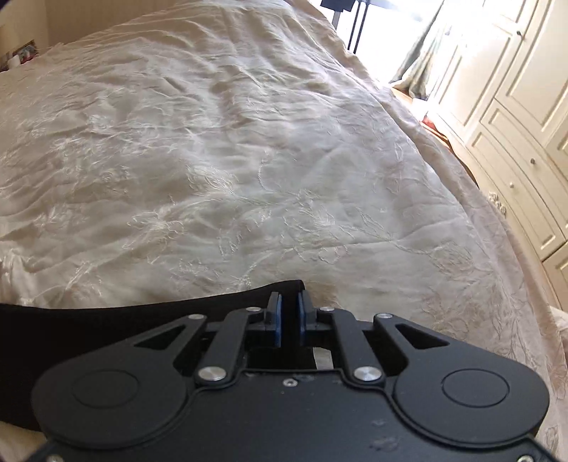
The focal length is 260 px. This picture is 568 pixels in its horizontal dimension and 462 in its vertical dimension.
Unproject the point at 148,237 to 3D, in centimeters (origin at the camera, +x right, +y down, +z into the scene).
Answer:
(-14.1, 0.4, 23.3)

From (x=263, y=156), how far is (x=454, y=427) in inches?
13.11

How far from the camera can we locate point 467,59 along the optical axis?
126.8cm

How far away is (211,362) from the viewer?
0.197 feet

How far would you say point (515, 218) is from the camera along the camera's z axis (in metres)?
1.125

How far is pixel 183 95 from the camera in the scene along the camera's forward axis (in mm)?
415

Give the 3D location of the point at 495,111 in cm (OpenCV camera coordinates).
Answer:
(126.2, -75.9, 114.5)

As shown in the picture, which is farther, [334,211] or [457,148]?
[457,148]

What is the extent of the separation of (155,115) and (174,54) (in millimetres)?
354

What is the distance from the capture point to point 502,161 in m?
1.165

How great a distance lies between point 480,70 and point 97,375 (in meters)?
2.074

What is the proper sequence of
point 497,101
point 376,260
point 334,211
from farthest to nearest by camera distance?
point 497,101
point 334,211
point 376,260

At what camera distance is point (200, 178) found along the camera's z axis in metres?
0.288

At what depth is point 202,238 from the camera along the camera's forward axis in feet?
0.795

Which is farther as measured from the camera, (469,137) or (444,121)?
(444,121)

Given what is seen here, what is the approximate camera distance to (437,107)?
1690mm

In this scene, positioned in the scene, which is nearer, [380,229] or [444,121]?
[380,229]

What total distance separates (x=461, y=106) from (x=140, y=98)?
1918 millimetres

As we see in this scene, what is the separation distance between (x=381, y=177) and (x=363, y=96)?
10.42 inches

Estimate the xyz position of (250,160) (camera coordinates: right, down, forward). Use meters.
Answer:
(-0.053, -0.094, 0.324)

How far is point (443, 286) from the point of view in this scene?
0.764ft

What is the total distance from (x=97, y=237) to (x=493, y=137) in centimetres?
185.3

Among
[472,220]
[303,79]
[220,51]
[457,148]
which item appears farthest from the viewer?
[457,148]
